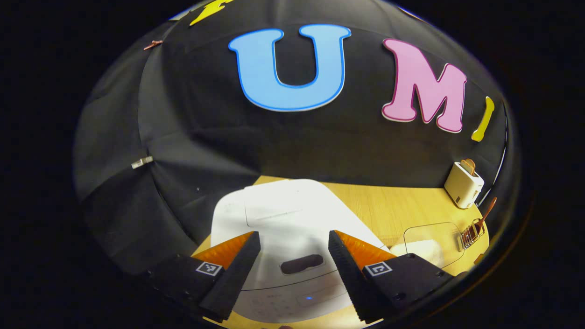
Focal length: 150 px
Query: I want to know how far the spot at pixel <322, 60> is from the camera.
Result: 29.3 cm
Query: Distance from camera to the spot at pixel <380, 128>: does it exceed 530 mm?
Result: no
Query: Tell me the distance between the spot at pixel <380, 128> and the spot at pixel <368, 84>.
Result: 15.8 cm
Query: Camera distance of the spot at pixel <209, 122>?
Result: 47.5 cm
